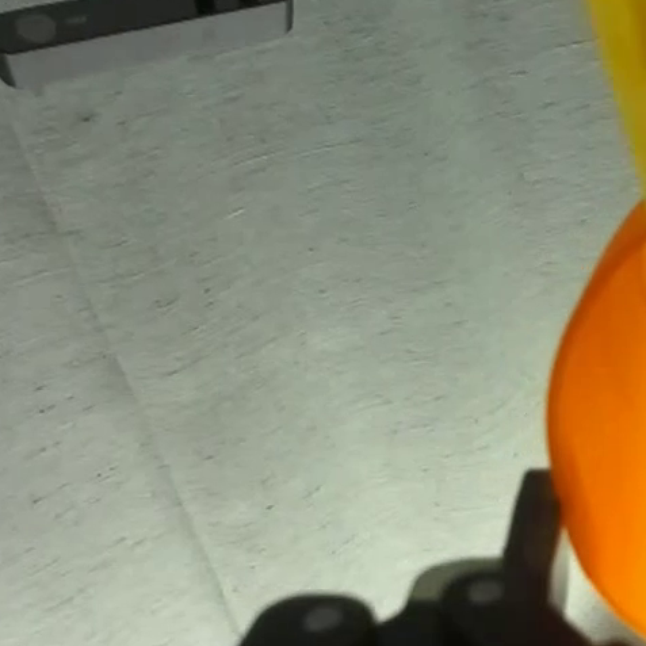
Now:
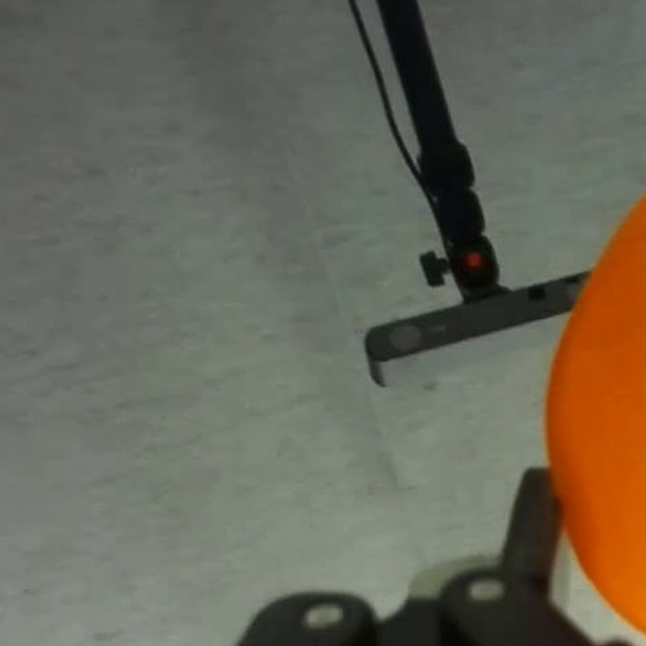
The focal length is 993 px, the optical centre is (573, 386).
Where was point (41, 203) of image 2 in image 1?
out of view
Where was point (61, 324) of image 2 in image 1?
out of view
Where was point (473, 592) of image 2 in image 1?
on the gripper
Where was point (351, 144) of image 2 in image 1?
out of view
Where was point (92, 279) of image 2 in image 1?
out of view
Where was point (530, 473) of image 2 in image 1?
on the gripper
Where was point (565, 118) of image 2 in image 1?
out of view
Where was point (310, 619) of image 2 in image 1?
on the gripper
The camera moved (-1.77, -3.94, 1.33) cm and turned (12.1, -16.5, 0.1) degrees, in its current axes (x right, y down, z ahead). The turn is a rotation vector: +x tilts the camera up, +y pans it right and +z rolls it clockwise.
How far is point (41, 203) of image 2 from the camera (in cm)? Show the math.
Match in image 1: out of view, so can't triangulate
Estimated depth ≈ 95.9 cm
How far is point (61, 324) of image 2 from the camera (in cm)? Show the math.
Match in image 1: out of view, so can't triangulate
Estimated depth ≈ 98.9 cm
